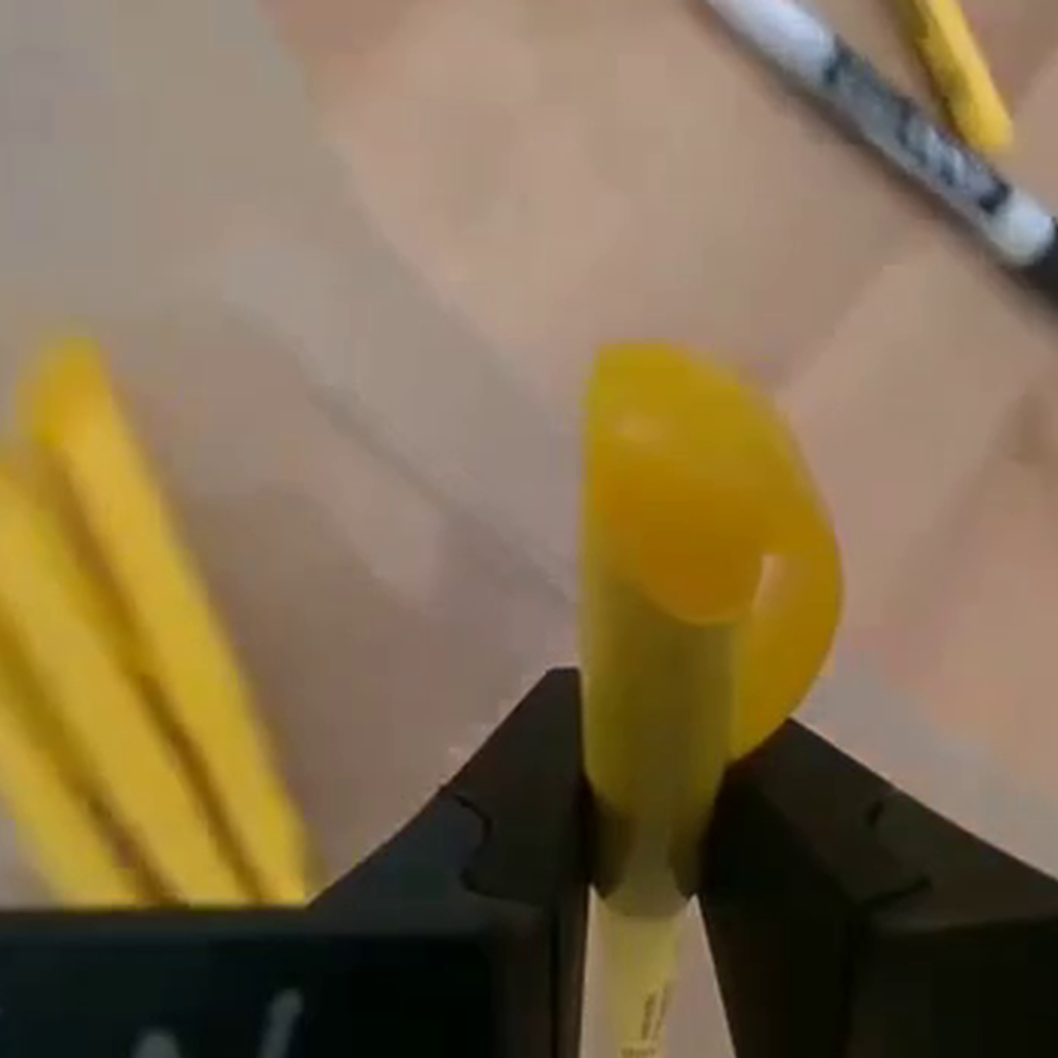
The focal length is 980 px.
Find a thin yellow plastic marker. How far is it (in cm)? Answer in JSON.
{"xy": [73, 417], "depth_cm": 15.1}
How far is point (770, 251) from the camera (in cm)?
20.0
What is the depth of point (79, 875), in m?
0.153
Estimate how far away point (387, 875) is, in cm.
6.3
